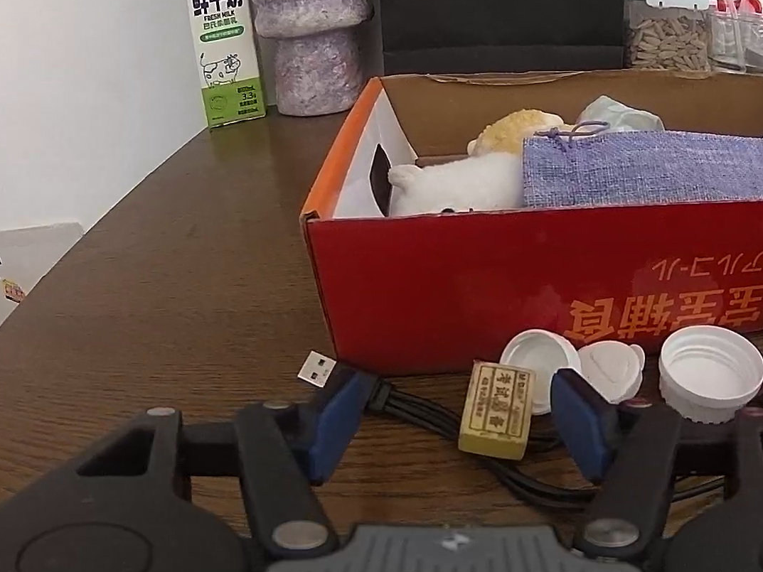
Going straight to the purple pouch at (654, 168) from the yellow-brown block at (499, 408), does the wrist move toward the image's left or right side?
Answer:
right
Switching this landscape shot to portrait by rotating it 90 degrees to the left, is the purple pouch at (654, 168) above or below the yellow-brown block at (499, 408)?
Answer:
above
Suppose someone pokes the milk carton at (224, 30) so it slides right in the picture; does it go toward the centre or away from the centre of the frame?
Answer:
toward the centre
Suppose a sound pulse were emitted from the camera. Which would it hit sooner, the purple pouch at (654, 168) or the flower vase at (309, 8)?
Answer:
the purple pouch
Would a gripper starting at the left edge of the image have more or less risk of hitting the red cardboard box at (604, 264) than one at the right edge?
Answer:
less
